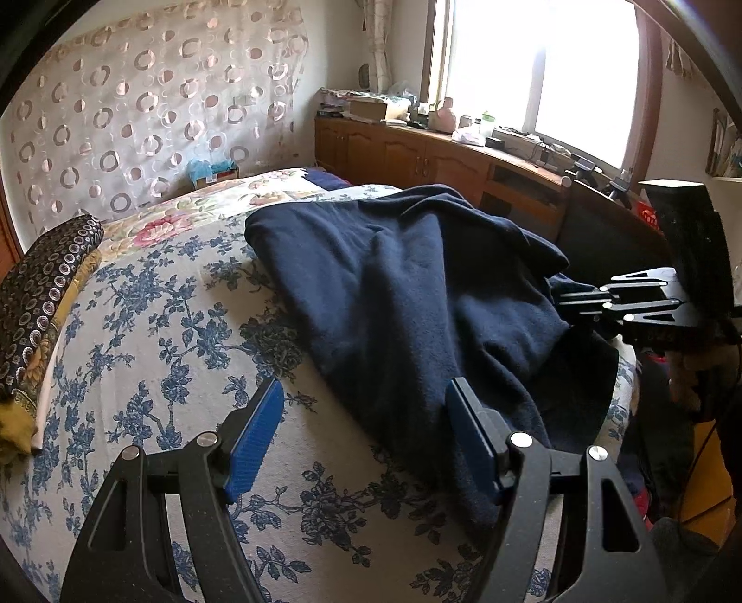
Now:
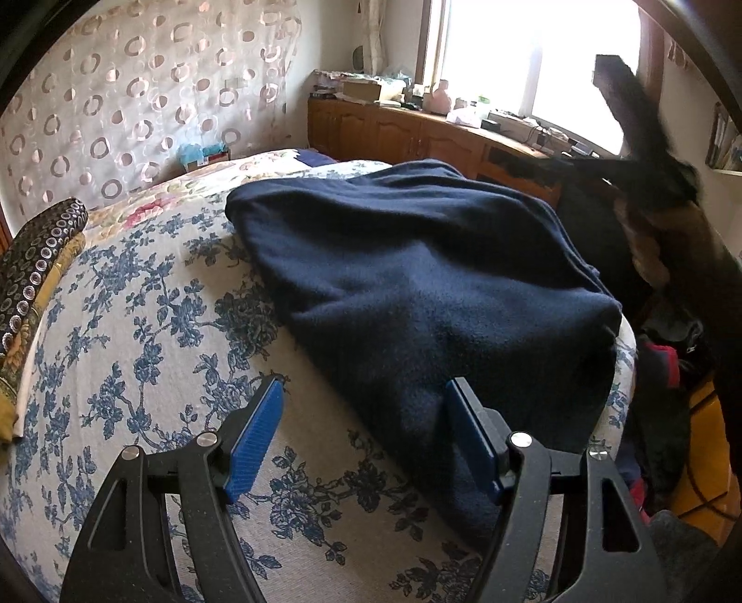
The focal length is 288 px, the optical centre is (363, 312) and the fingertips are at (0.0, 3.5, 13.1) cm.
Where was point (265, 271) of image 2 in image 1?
[286, 296]
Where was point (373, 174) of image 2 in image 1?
[384, 199]
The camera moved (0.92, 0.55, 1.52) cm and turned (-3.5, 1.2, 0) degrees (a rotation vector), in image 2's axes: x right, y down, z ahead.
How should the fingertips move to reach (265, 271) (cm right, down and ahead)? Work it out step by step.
In image 1: (286, 296)
Lens distortion: too large to triangulate
Depth by eye ≈ 19.5 cm
Right of the camera ≈ -7.0 cm
Down from the camera ≈ -3.0 cm
Offset = (right, down, depth) − fingertips = (-7.0, -3.0, 19.5) − (0.0, 3.5, 13.1) = (-7.0, -6.5, 6.4) cm
Between the fingers? no
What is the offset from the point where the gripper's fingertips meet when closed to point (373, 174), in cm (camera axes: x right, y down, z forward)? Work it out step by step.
In image 1: (384, 199)
Lens distortion: small
Corrected for the turn = (384, 199) rotated by (3.5, -1.2, 0) degrees = (378, 178)
Parallax in x = 378 − 373 = 5 px, too small to triangulate
Depth by eye ≈ 29.0 cm
Right of the camera ≈ 1.1 cm
Down from the camera ≈ -15.2 cm
Offset = (right, down, depth) − fingertips = (1.1, -15.2, 29.0) − (0.0, 3.5, 13.1) = (1.1, -18.7, 15.9) cm
Between the fingers? no
